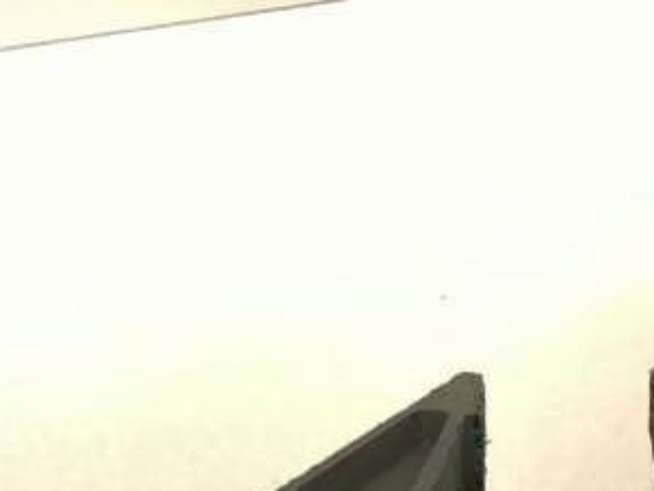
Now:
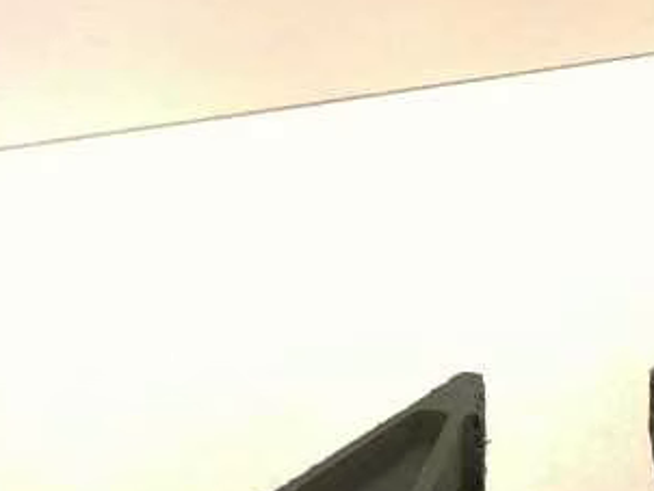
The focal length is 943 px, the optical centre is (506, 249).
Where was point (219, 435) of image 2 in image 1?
[204, 361]
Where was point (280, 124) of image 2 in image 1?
[261, 30]
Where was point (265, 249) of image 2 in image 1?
[248, 164]
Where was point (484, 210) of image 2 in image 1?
[479, 122]
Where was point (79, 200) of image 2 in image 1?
[48, 112]
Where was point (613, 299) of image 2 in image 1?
[616, 216]
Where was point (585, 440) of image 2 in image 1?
[587, 364]
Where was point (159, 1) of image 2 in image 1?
out of view
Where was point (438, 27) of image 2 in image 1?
out of view
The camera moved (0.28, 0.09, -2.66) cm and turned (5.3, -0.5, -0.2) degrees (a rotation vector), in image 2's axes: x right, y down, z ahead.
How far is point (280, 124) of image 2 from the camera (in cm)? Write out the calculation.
Match in image 1: (261, 30)
Lens distortion: small
Corrected for the turn = (261, 30) rotated by (-5.3, 0.5, 0.2) degrees = (274, 120)
Parallax in x = 274 − 280 = -6 px, too small to triangulate
Depth by eye ≈ 60.1 cm
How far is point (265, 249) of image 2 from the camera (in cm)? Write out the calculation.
Match in image 1: (248, 164)
Lens distortion: small
Corrected for the turn = (248, 164) rotated by (-5.3, 0.5, 0.2) degrees = (258, 251)
Parallax in x = 258 − 265 = -7 px, too small to triangulate
Depth by eye ≈ 53.6 cm
